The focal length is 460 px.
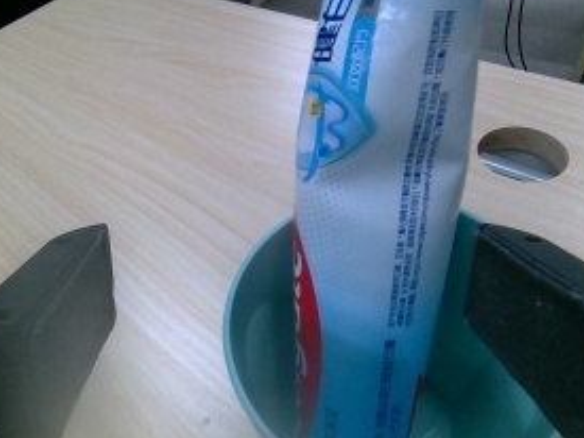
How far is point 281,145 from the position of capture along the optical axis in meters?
0.322

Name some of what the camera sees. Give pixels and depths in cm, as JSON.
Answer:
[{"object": "blue-and-white toothpaste tube", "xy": [381, 179], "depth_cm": 12.3}, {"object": "teal cup", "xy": [255, 296], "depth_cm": 14.6}]

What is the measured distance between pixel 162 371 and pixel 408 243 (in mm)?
152

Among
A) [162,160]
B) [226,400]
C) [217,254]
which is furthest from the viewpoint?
[162,160]

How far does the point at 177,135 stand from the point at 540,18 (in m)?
1.251

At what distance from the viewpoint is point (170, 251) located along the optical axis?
0.888ft

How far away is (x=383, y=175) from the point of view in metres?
0.122

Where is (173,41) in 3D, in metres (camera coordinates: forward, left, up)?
(0.436, 0.115, 0.171)

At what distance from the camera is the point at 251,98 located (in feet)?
1.185

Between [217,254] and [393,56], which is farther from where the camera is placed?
[217,254]

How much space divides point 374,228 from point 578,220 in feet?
0.602

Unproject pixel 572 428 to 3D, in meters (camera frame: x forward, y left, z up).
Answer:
(0.075, -0.043, -0.032)

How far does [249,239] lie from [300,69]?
0.175 meters

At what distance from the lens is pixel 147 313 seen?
0.245 metres

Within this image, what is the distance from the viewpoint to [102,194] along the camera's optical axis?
309mm

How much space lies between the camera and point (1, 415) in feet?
0.205

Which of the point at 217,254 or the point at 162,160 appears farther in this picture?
the point at 162,160

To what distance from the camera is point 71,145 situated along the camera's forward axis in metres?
0.349
